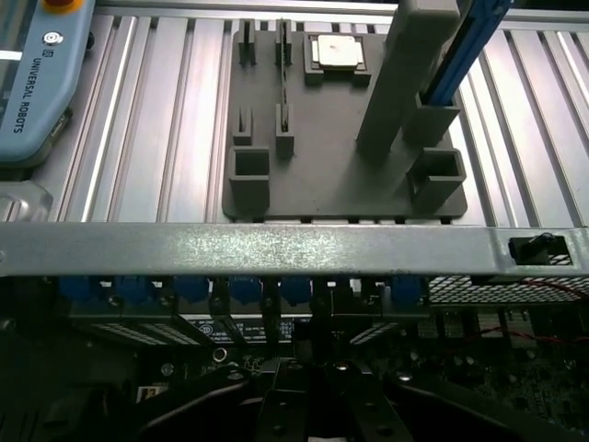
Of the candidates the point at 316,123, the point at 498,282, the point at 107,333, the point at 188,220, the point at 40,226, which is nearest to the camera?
the point at 40,226

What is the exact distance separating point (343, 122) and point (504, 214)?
6.52 inches

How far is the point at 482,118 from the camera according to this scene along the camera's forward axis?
0.361 meters

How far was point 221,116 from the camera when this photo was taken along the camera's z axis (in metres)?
0.346

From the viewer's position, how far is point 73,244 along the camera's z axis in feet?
0.349

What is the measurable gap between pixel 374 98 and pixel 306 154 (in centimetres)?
7.8

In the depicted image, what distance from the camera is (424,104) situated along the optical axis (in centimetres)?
30.7

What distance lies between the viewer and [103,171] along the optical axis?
12.37 inches

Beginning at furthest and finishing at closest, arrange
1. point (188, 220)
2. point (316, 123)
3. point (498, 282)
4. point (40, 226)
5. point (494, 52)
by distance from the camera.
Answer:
point (494, 52) → point (316, 123) → point (188, 220) → point (498, 282) → point (40, 226)

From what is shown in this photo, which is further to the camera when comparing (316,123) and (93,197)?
(316,123)

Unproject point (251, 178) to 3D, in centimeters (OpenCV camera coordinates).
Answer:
(-3.1, -3.5, 26.7)

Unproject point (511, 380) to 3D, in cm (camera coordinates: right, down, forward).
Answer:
(14.2, 10.2, 23.4)

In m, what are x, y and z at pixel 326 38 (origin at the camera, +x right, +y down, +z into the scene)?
(0.033, -0.189, 0.364)

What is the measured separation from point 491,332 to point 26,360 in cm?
23.9

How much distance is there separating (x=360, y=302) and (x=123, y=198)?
0.785 feet

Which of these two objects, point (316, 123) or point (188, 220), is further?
point (316, 123)

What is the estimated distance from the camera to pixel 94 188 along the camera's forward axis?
0.307 meters

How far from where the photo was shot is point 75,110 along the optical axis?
13.30 inches

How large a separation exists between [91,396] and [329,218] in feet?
0.668

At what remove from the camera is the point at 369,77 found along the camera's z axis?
35.4 centimetres

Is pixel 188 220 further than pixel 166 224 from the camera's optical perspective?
Yes

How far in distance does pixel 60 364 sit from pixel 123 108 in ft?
0.879

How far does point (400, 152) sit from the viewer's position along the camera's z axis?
0.330 m
